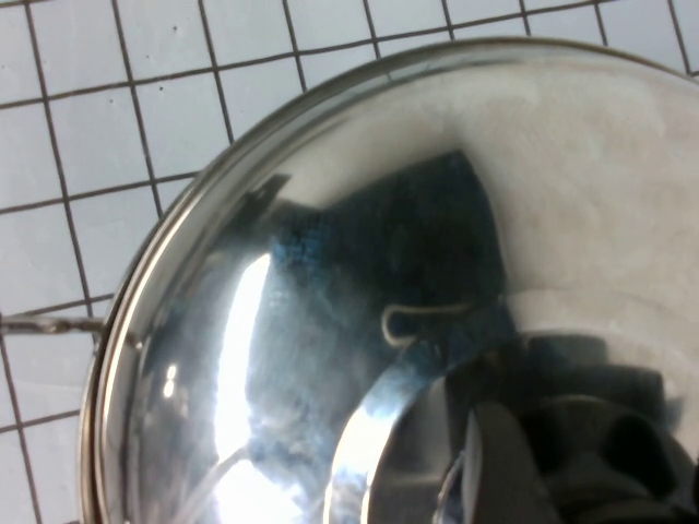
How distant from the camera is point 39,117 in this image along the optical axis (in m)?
0.330

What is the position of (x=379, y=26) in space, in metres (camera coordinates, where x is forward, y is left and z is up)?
(0.356, -0.017, 0.134)

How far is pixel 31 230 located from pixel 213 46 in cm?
13.0

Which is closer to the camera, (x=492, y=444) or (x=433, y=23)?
(x=492, y=444)

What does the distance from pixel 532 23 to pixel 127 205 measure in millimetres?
238

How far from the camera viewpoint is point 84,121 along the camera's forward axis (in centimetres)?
33.3

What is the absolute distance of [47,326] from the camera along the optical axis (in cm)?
32.0

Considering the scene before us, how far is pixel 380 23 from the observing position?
0.357 metres

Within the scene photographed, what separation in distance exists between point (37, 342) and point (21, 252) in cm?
4.4

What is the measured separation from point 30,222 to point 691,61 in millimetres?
365

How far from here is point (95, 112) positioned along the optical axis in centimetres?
33.4

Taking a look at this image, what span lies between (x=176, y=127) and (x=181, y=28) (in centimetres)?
5.2

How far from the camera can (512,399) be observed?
16.3 centimetres

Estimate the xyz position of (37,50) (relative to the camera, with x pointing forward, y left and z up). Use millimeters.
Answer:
(334, 155, 113)

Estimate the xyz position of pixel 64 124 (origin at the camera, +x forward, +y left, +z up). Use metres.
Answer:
(0.331, 0.140, 0.075)

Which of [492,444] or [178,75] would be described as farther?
[178,75]

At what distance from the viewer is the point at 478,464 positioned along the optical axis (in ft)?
0.305

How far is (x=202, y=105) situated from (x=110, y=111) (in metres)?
0.045

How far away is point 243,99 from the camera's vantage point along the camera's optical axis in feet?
1.127

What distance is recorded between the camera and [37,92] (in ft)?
1.087

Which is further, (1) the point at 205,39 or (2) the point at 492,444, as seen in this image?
(1) the point at 205,39
